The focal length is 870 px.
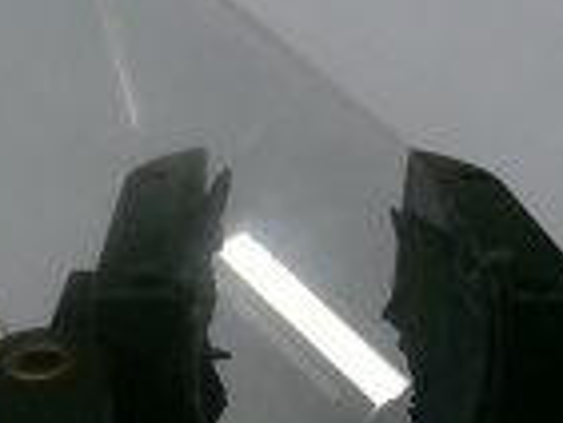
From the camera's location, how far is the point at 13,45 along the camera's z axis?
7.86 inches

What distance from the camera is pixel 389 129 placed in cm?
18.5

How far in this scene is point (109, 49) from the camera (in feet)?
0.65

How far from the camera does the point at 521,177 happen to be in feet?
0.58

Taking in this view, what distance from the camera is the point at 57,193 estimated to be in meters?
0.18

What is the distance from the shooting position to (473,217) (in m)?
0.09

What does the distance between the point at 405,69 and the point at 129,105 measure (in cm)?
6.1

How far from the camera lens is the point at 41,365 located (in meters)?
0.07

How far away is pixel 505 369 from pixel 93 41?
0.486ft

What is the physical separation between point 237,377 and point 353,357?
0.068ft

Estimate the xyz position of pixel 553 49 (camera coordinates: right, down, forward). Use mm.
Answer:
(60, -36, 198)

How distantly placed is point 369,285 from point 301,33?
0.221 feet

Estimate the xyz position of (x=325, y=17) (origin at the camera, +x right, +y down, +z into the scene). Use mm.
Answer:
(10, -46, 204)

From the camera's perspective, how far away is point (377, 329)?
6.27 inches

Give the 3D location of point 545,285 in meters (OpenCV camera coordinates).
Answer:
(0.023, 0.006, 0.077)

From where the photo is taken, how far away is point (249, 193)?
176 mm
